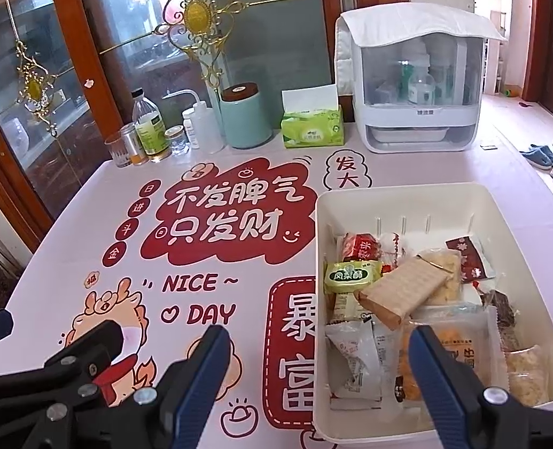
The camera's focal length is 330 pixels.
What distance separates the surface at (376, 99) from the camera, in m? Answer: Its depth is about 0.549m.
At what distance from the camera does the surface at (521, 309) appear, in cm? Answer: That's 28.3cm.
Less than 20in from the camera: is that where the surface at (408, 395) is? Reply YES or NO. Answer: YES
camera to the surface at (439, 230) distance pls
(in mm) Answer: Depth: 441mm.
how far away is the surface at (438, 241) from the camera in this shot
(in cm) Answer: 43.3cm or so.
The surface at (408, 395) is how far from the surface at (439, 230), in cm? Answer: Around 27.9cm.
